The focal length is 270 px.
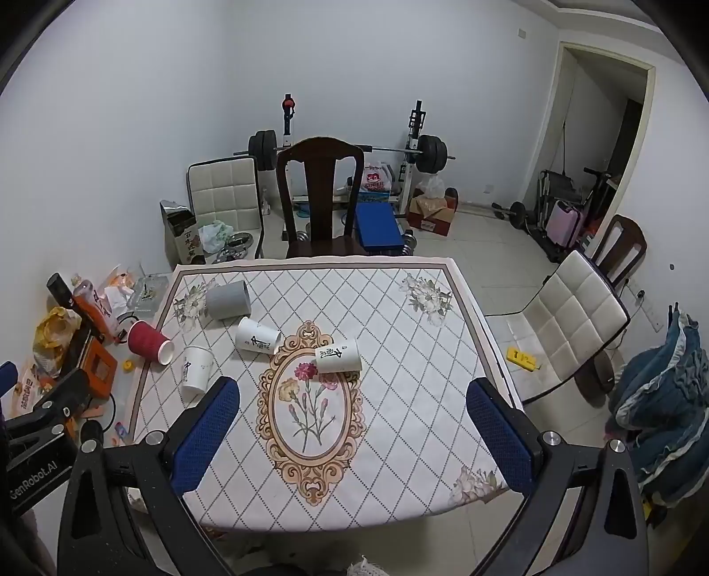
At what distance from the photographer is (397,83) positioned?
1.642m

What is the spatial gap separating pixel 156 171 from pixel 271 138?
1.056 meters

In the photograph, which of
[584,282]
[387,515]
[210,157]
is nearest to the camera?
[387,515]

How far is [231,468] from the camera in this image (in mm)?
401

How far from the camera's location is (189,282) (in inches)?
27.89

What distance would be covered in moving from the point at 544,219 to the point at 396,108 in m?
1.936

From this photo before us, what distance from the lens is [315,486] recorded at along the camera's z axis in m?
0.400

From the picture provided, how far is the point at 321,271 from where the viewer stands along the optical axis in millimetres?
769

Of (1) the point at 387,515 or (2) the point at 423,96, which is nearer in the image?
(1) the point at 387,515

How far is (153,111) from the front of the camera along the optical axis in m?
0.712

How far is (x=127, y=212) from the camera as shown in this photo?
0.722 m

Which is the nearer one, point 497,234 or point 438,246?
point 438,246

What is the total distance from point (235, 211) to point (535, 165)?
2897 mm

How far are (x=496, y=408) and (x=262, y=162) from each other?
2082 millimetres

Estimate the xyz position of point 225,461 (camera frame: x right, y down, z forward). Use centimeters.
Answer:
(-23.8, 30.2, 40.8)

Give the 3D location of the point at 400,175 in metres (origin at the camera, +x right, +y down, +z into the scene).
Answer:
(0.419, -1.100, 2.200)

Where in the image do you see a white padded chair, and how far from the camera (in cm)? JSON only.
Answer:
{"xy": [572, 319], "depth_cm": 82.9}

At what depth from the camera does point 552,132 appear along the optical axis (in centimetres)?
186.9
